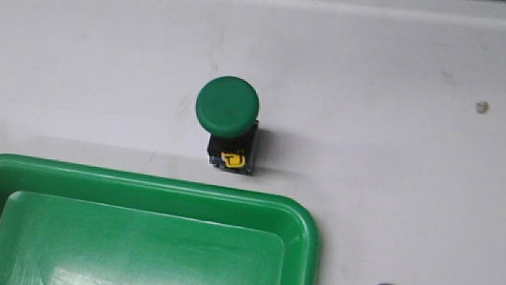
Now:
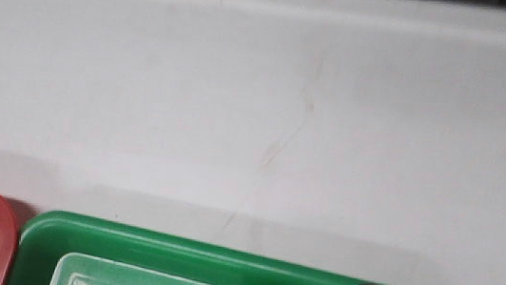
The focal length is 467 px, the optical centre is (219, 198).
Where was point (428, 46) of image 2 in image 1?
[306, 16]
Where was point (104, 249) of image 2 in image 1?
[46, 184]
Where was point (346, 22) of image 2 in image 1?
out of view
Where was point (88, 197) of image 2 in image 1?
[32, 146]
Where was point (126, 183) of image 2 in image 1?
[65, 133]
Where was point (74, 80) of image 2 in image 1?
[17, 51]
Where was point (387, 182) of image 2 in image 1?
[275, 122]
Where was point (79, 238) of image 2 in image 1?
[24, 176]
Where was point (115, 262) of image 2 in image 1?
[57, 197]
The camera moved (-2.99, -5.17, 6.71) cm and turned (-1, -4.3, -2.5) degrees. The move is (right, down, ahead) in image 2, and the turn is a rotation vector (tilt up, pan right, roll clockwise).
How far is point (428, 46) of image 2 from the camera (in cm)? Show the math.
Match in image 1: (306, 16)
Lens distortion: small
Without the rotation = (306, 16) rotated by (1, 4.3, 2.5) degrees = (352, 8)
Shift in x = 352 - 428 = -76 px
Pixels from centre = 352 - 219 = 133 px
Depth = (focal length · move right - pixels from centre · move ahead) / shift = (467 · (-2.99) - 133 · 6.71) / (-76) = (-1396.33 - 892.43) / (-76) = -2288.76 / (-76) = 30.1 cm
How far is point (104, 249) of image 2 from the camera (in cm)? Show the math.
Match in image 1: (46, 184)
Lens distortion: small
Without the rotation = (46, 184) rotated by (1, 4.3, 2.5) degrees = (86, 170)
Shift in y = 170 - 249 = -79 px
Pixels from centre = 170 - 198 = -28 px
Depth = (focal length · move down - pixels from centre · move ahead) / shift = (467 · (-5.17) - (-28) · 6.71) / (-79) = (-2414.39 - (-187.88)) / (-79) = -2226.51 / (-79) = 28.2 cm
